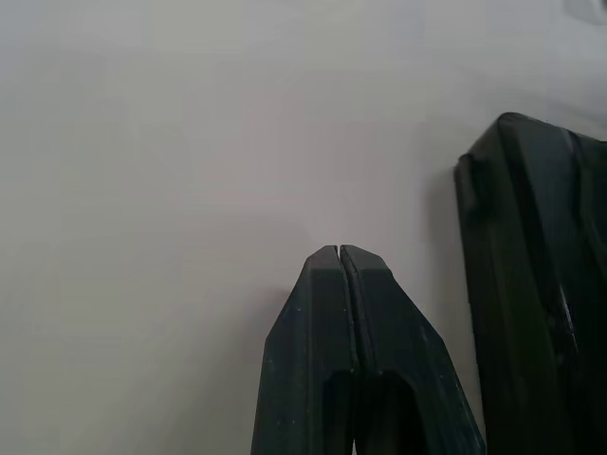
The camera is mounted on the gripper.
At what distance from the camera does the case @ <531, 285> appear in centimeters? A rough figure will do. Just the number.
10
Please tell me the depth of the spot at pixel <536, 223> as seen from the camera. Answer in centimeters. A rough figure will do. Just the number.
11
Am I right that the spot at pixel <505, 155> is closer to the camera than the spot at pixel <441, 342>, or not?
No.
Where along the depth axis is the spot at pixel <535, 136>, counting from the camera in centimeters? A rough figure will do. Just the number.
13
At what distance from the camera does the spot at pixel <567, 171> appear in centimeters? A rough figure will do. Just the number.
13
